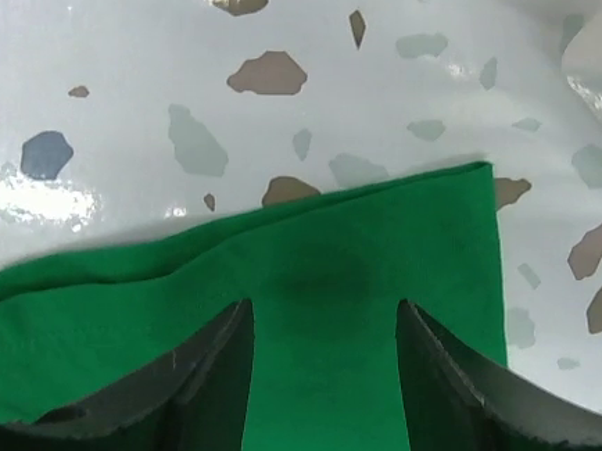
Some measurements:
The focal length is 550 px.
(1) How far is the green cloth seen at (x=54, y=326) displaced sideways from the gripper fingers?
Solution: 3.1 inches to the left
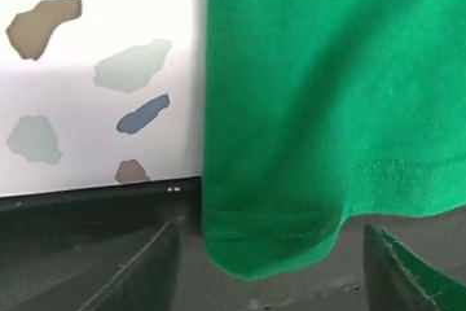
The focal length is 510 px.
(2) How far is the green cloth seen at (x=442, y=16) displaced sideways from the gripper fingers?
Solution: 2.0 inches to the right
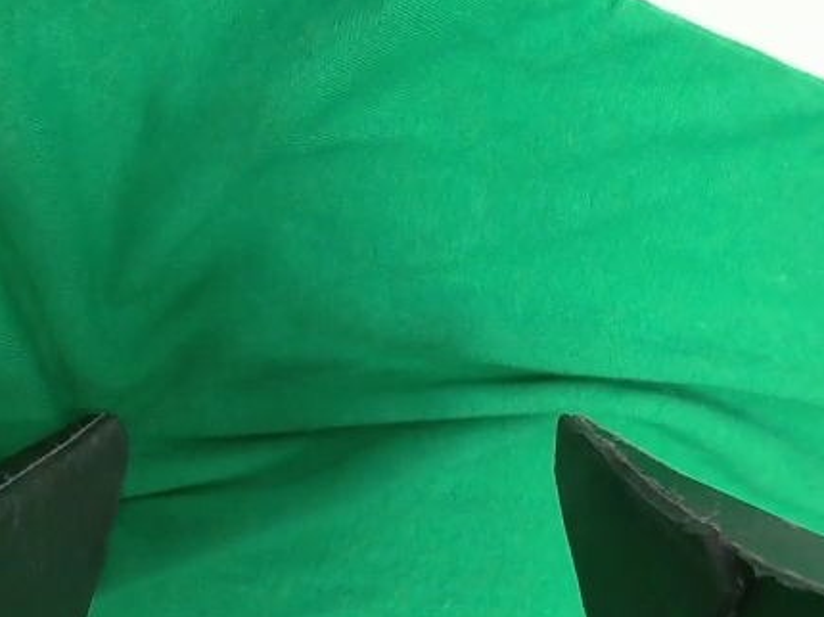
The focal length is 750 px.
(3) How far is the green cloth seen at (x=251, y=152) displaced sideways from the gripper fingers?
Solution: 0.7 inches to the left
